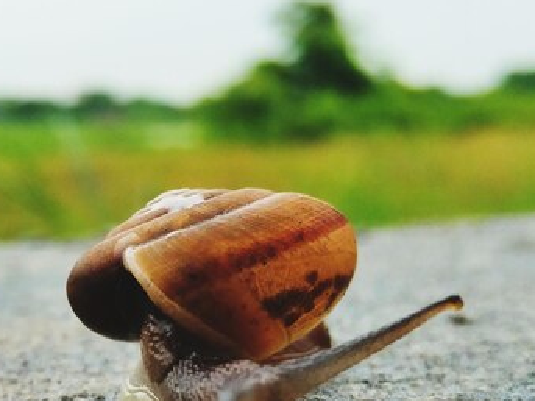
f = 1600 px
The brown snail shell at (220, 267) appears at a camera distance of 0.151 m.
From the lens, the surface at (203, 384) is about 0.150 m away.
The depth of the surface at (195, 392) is 0.150 m.
